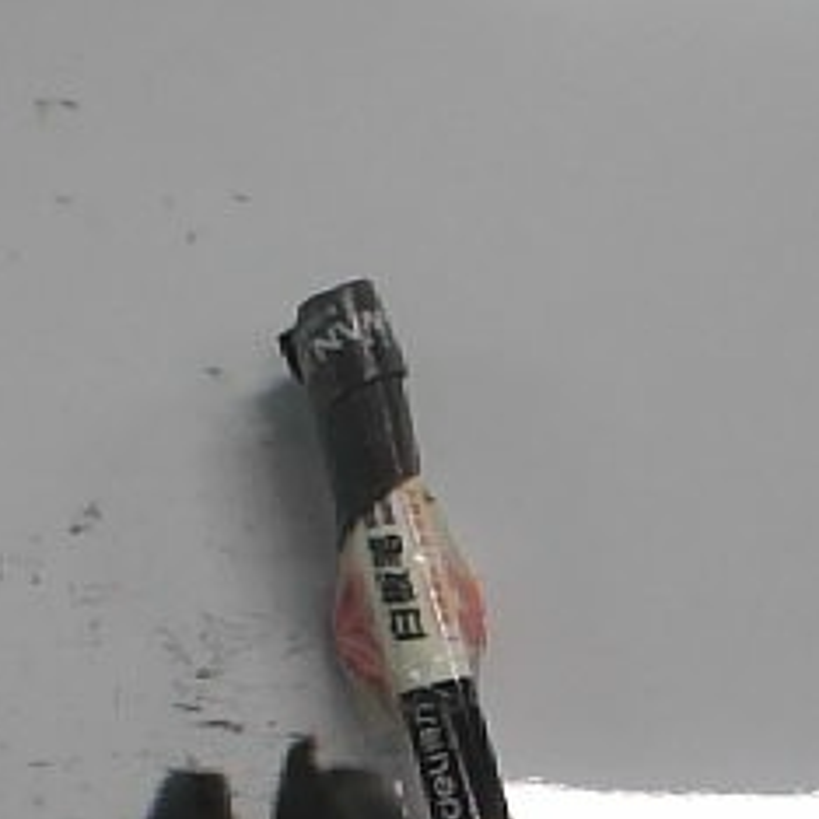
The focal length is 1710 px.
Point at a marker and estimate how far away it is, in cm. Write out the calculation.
Position in the image: (407, 596)
Edge pixels: (334, 632), (482, 605)
Size in the image = sqrt((482 - 334)^2 + (632 - 605)^2) = 150 px
Physical size: about 2.9 cm
Depth = focal length * physical size / size in the image = 1710 * 2.9 / 150 = 33.1 cm
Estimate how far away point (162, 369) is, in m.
0.36
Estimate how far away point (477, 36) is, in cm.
37.2
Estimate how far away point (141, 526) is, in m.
0.35
